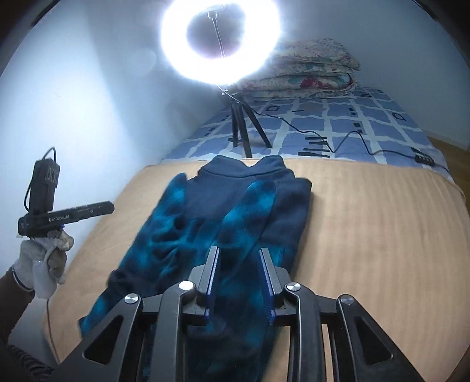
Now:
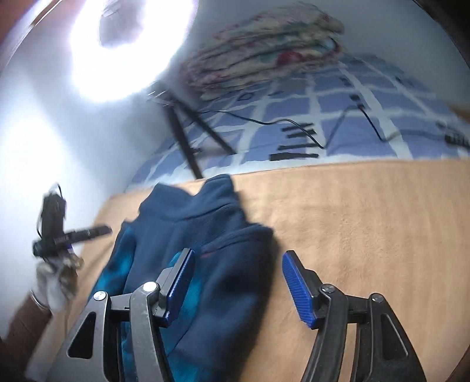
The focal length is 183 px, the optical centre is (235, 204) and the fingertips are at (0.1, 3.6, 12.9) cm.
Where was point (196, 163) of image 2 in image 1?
[249, 147]
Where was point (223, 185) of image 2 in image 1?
[277, 160]
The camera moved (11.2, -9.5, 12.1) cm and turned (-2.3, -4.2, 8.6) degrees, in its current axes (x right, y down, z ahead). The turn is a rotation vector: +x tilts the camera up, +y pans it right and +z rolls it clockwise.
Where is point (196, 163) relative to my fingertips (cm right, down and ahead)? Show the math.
Match in image 1: (249, 147)
Lens distortion: small
Without the rotation = (249, 147) rotated by (2.3, 4.2, -8.6) degrees = (253, 136)
Shift in x = 253 - 196 = 57 px
Pixels from centre = 253 - 235 = 18 px
Depth = (focal length * move right - pixels from centre * move ahead) / shift = (183 * 11.2 - 18 * 12.1) / 57 = (2049.6 - 217.8) / 57 = 1831.8 / 57 = 32.1 cm
Right of the camera: about -7.2 cm
Down from the camera: about -7.5 cm
Offset = (right, down, depth) - fingertips = (-7.2, -7.5, 32.1) - (0.1, 3.6, 12.9) = (-7.3, -11.1, 19.2) cm
Between the fingers? no
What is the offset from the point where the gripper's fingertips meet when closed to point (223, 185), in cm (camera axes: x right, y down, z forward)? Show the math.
Match in image 1: (277, 160)
Lens distortion: small
Without the rotation = (277, 160) rotated by (2.3, 4.2, -8.6) degrees = (284, 144)
Shift in x = 284 - 223 = 61 px
Pixels from centre = 284 - 235 = 49 px
Depth = (focal length * move right - pixels from centre * move ahead) / shift = (183 * 11.2 - 49 * 12.1) / 61 = (2049.6 - 592.9) / 61 = 1456.7 / 61 = 23.9 cm
Right of the camera = (x - centre x) * depth / focal length = (223 - 235) * 23.9 / 183 = -1.6 cm
Down from the camera = (y - centre y) * depth / focal length = (185 - 204) * 23.9 / 183 = -2.5 cm
Offset = (right, down, depth) - fingertips = (-1.6, -2.5, 23.9) - (0.1, 3.6, 12.9) = (-1.7, -6.1, 11.0) cm
Between the fingers? no
